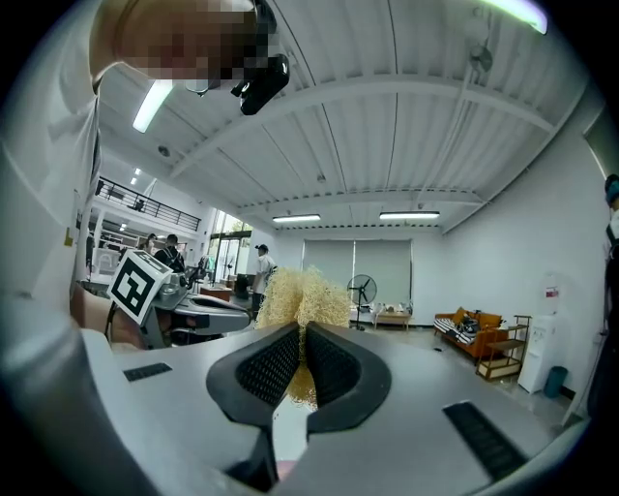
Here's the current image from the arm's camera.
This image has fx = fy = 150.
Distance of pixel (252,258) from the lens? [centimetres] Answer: The camera is 466.4 cm from pixel (252,258).
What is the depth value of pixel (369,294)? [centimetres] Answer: Depth: 341.5 cm.
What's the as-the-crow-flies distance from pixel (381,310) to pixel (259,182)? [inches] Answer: 163.8 in
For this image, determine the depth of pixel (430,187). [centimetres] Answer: That's 200.8 cm.
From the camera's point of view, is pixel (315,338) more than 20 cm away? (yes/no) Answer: no
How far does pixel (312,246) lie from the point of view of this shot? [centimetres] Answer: It's 464.2 cm away.
